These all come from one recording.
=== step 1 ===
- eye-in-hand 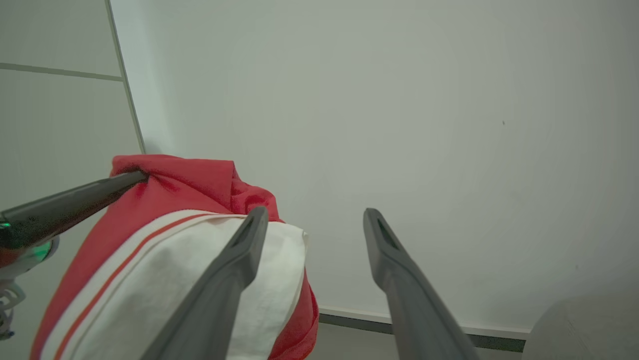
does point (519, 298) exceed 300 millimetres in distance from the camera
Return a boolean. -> true
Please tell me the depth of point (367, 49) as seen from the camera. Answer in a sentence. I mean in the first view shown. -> I'd say 562 millimetres.
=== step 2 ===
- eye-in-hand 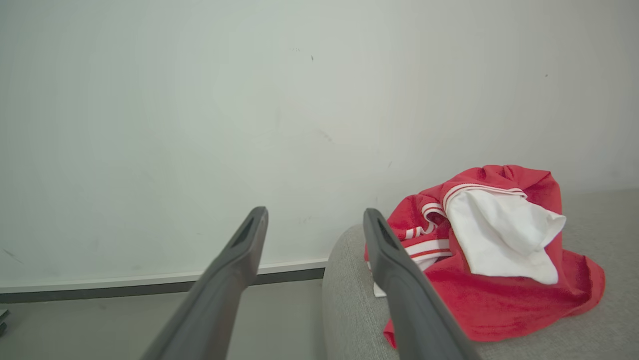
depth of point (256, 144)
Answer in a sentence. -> I'd say 555 millimetres.
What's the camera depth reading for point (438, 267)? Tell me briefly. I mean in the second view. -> Approximately 234 millimetres.
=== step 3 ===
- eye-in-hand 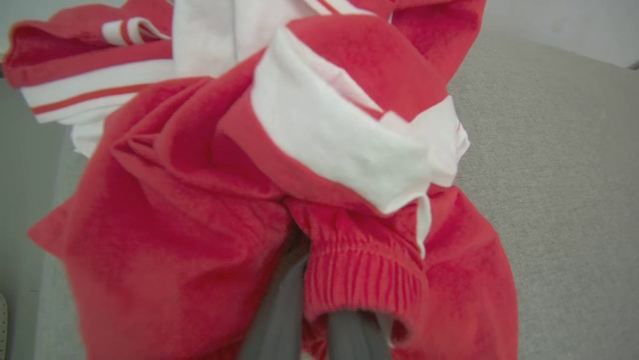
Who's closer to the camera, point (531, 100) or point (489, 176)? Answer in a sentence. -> It's point (489, 176).
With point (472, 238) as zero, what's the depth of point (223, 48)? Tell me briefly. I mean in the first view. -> by 105 millimetres
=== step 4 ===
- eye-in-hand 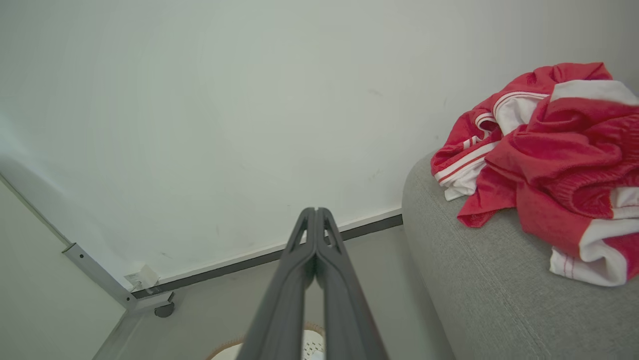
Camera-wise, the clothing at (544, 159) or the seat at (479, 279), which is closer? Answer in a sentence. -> The closer one is the clothing.
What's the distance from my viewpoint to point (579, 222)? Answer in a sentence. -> Its depth is about 181 millimetres.
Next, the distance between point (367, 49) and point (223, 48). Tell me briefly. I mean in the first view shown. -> About 421 millimetres, straight-line.
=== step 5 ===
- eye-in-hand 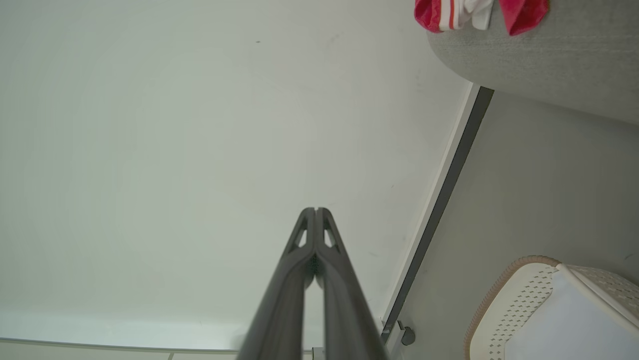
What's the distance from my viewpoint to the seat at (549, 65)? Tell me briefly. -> Somewhere near 185 millimetres.
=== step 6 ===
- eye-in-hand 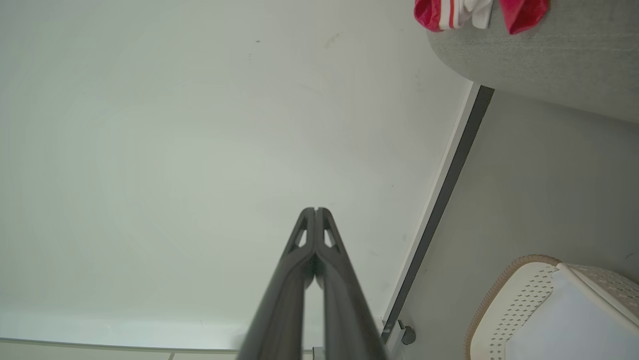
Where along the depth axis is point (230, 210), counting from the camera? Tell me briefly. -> 745 millimetres, roughly.
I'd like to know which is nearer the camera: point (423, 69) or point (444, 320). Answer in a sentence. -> The nearer one is point (423, 69).
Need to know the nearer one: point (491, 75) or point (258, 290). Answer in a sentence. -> Point (491, 75) is closer.
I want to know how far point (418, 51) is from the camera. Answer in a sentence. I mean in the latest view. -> Its depth is about 553 millimetres.
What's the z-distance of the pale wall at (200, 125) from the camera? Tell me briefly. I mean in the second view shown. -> About 527 millimetres.
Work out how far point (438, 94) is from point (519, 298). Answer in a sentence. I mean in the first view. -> It comes to 539 millimetres.
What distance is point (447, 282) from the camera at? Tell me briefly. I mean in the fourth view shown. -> Approximately 302 millimetres.
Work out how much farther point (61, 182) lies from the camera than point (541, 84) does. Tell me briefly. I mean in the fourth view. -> 492 millimetres more distance.
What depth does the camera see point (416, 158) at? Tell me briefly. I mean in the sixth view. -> About 692 millimetres from the camera.
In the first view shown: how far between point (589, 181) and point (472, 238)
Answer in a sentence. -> They're about 254 millimetres apart.
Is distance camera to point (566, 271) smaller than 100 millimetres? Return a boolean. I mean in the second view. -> false
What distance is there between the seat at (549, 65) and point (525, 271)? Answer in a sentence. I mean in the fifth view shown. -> I get 332 millimetres.
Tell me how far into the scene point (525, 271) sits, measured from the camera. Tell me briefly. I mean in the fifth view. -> Close to 381 millimetres.
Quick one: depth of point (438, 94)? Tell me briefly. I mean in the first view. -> 536 millimetres or so.
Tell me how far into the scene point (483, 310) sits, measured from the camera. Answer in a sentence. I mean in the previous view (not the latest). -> The camera is 441 millimetres from point (483, 310).
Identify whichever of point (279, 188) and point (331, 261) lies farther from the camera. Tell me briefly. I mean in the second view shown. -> Point (279, 188), I'd say.
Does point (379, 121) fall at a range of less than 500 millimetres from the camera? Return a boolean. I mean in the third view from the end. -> false
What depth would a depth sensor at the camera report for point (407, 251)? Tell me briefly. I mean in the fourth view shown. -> 712 millimetres from the camera.
